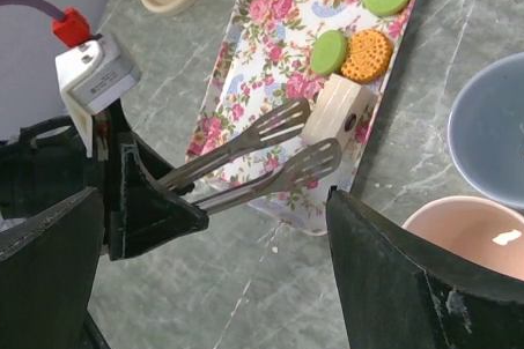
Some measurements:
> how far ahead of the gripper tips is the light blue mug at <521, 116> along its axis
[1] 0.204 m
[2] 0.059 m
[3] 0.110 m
3
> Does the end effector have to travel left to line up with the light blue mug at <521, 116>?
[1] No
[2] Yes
1
